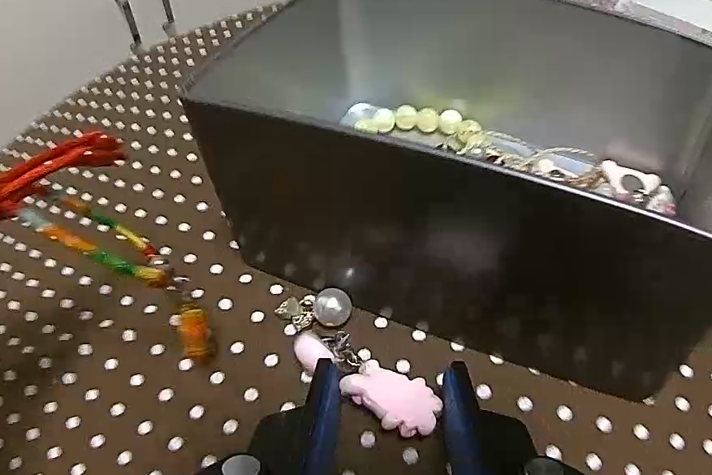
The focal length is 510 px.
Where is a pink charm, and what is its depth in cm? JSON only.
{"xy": [405, 405], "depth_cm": 12.5}
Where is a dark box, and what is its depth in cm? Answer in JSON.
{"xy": [585, 288], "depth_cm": 10.5}
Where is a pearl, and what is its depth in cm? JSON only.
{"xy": [333, 306], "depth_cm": 14.6}
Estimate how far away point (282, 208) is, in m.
0.131
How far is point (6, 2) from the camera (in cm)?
44.4
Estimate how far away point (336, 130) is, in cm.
10.1
